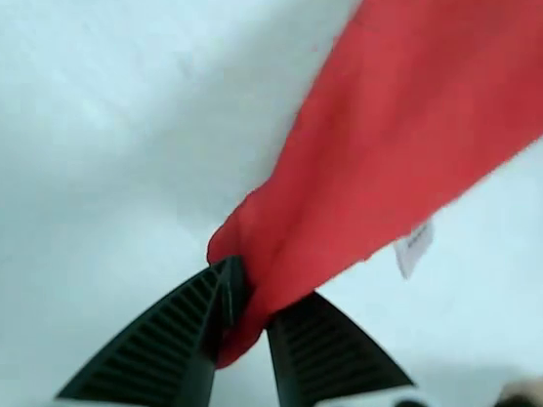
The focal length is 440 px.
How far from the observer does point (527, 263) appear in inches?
8.29

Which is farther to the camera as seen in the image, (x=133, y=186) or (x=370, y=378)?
(x=133, y=186)

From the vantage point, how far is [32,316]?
236mm

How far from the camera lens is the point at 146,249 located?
0.215m

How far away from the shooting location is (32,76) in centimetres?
18.5

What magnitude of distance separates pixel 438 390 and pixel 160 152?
191mm

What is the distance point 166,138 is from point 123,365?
12.1 cm

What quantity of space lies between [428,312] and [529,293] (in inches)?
1.89

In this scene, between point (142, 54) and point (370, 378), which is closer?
point (370, 378)

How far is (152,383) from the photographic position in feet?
0.273

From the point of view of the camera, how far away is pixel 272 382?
24.2 cm

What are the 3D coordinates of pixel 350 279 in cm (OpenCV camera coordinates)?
(3.8, 3.7, 21.5)

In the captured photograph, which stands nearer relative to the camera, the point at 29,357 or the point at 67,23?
the point at 67,23

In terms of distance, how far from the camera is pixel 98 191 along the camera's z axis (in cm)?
20.5

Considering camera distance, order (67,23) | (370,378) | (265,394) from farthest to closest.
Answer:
1. (265,394)
2. (67,23)
3. (370,378)

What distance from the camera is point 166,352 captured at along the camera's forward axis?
0.092m

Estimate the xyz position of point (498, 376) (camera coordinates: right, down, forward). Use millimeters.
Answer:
(119, 91, 237)

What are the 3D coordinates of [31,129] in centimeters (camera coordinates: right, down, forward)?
(-10.5, -3.3, 19.3)

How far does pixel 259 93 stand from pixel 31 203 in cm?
12.1

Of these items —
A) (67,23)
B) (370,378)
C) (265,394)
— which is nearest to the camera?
(370,378)

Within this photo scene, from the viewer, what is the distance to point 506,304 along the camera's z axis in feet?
0.720

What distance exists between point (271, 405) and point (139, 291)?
0.098 metres

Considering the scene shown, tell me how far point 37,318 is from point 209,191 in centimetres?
12.4
